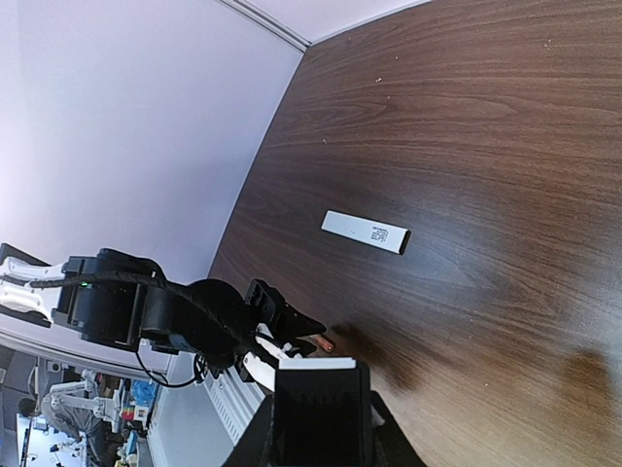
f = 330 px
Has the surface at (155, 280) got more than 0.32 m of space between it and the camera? no
